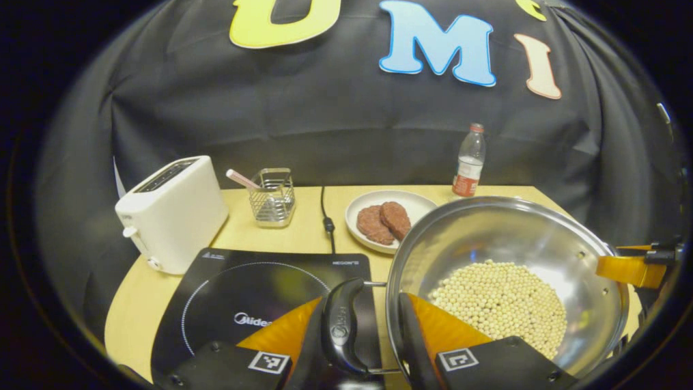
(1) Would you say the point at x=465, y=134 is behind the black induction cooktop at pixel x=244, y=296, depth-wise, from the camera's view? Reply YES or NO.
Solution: YES
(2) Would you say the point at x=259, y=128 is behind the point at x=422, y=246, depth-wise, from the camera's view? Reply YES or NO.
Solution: YES
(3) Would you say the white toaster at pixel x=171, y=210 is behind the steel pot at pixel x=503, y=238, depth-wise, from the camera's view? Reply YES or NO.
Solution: YES
